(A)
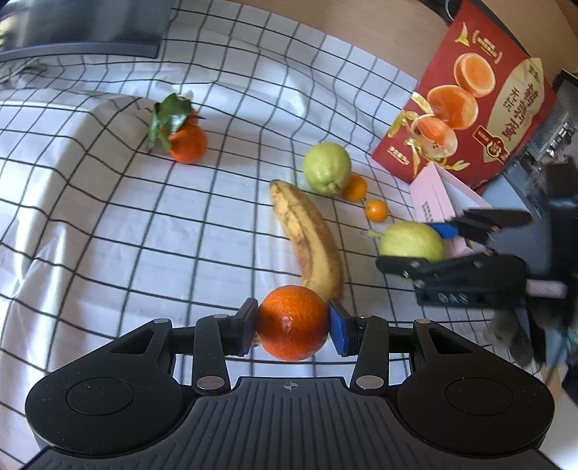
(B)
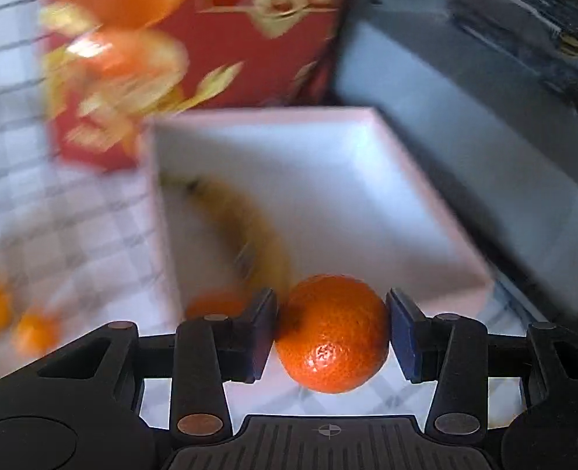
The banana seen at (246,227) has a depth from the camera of 0.298 meters.
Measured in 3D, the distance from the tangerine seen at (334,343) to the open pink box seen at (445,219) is 0.207 meters.
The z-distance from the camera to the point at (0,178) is 0.313 meters.
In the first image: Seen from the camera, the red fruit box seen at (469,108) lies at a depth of 0.324 meters.
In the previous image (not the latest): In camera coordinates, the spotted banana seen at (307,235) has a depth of 0.229 meters.
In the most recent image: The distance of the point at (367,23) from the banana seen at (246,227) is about 0.231 meters.
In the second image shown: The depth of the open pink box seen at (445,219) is 0.304 meters.
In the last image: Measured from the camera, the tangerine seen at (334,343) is 0.128 meters away.
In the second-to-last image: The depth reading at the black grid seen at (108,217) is 0.196 meters.
